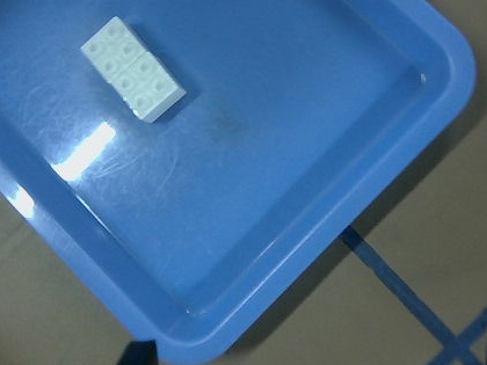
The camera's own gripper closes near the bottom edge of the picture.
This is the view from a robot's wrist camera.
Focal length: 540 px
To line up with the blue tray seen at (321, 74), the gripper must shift right.
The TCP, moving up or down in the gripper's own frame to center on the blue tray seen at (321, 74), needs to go 3.5in up.
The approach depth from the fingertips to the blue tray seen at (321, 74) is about 8.0in.
